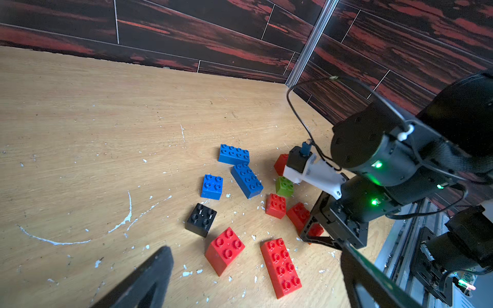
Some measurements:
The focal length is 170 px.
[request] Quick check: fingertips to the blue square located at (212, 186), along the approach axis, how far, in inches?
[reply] 6.5 inches
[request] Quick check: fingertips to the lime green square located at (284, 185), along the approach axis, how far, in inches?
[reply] 8.5 inches
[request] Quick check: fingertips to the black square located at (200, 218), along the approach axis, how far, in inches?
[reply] 4.4 inches
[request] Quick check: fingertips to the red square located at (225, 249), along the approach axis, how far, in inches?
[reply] 2.9 inches
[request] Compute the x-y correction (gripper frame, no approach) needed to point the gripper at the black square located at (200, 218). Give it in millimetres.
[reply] Left 68 millimetres and down 92 millimetres
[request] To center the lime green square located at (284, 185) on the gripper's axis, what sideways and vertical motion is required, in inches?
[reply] Right 2.7 inches and down 4.6 inches
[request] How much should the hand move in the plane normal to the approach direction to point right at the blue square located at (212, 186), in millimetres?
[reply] Left 61 millimetres and down 81 millimetres
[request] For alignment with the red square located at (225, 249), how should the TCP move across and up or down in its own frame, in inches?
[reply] Left 1.2 inches and down 3.9 inches
